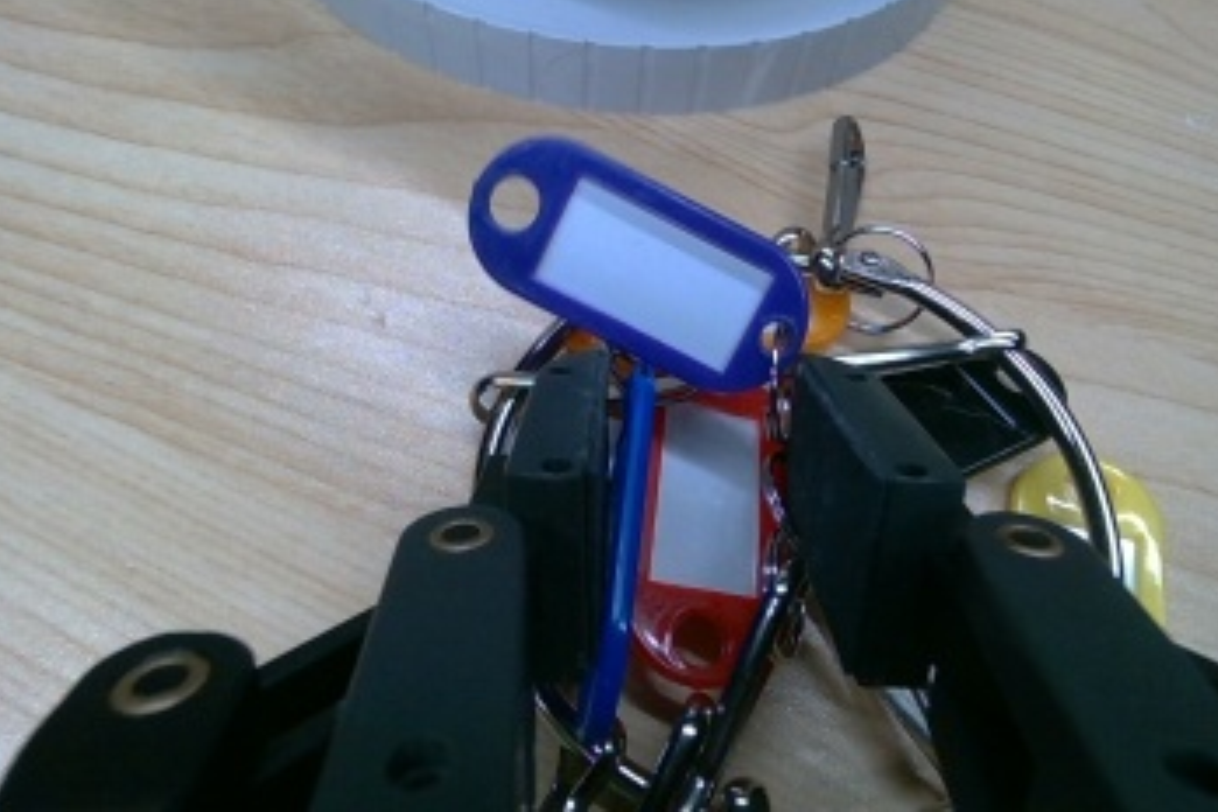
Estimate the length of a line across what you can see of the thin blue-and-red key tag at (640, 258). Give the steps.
Real span: about 1.8 cm
Edges: (603, 332), (675, 192)
Span in the image = sqrt((675 - 603)^2 + (332 - 192)^2) = 157 px
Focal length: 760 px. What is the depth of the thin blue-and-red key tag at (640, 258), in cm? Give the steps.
Depth = focal length * real span / span in the image = 760 * 1.8 / 157 = 8.7 cm
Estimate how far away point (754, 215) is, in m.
0.14
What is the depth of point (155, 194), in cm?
12.9
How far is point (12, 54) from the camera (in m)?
0.14
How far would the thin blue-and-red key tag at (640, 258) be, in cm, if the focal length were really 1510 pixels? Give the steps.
Depth = focal length * real span / span in the image = 1510 * 1.8 / 157 = 17.3 cm
